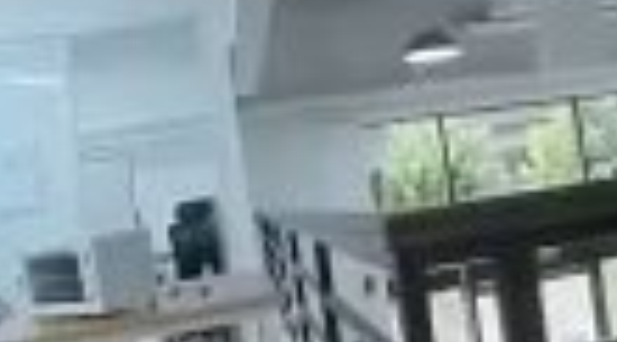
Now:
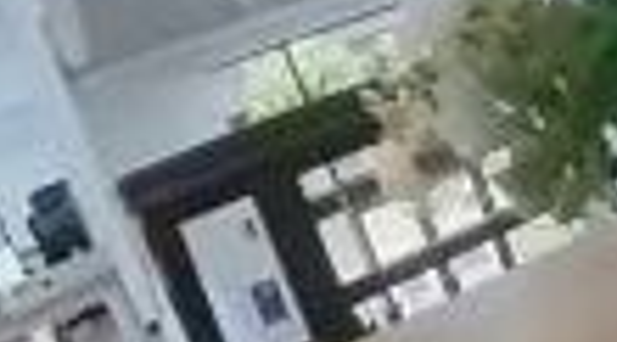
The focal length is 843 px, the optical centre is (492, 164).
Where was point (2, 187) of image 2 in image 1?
[150, 191]
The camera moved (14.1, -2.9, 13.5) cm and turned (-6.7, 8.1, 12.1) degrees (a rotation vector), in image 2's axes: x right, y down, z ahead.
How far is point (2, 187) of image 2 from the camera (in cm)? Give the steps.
Match in image 1: (150, 191)
Lens distortion: too large to triangulate
Depth by eye: about 475.3 cm
